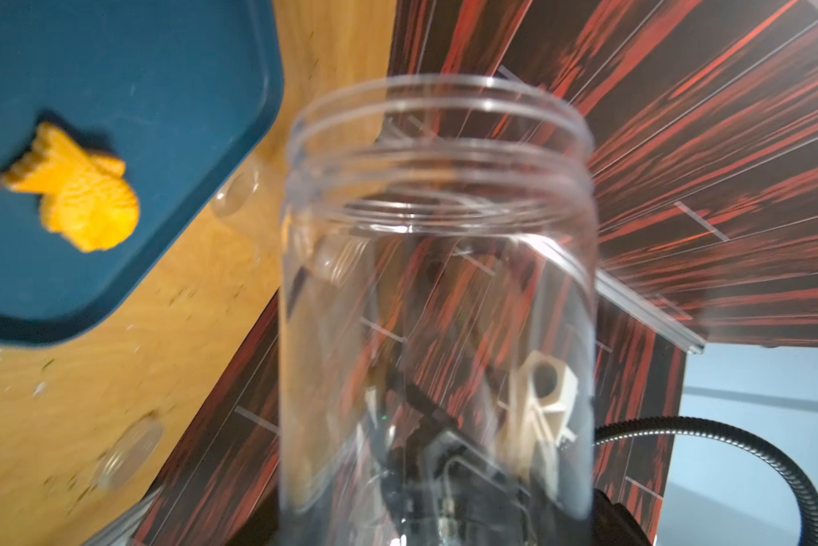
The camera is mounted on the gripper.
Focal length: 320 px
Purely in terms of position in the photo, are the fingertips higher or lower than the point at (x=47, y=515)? higher
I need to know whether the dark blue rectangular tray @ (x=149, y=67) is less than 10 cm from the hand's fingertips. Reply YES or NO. NO
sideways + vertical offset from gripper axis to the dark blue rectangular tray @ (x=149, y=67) 14.1 cm left, 10.3 cm up
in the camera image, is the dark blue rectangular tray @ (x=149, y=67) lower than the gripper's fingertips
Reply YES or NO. NO
